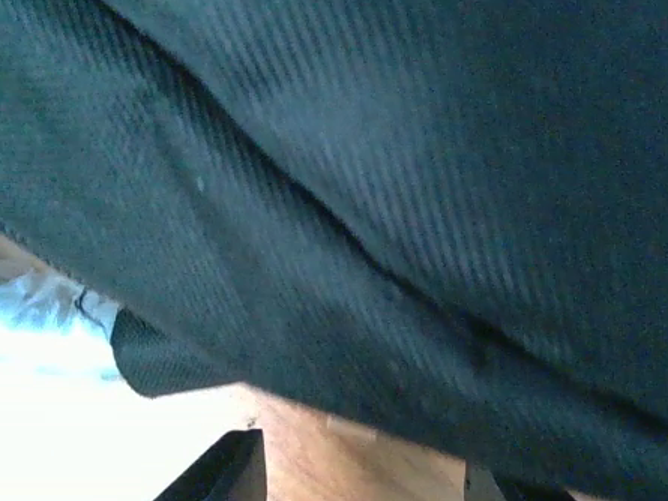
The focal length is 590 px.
Estimate how far from the lens point x=473, y=495 is. Give it in m. Leave out the unit. -> 0.085
How far away does point x=505, y=395 sit from the point where this was shot (m)? Leave out the unit. -> 0.056
Which is at a greater distance from the camera, point x=204, y=272 or point x=323, y=489? -> point x=323, y=489
Point x=299, y=62 closer than 0.11 m to the lens? Answer yes or no. -> yes
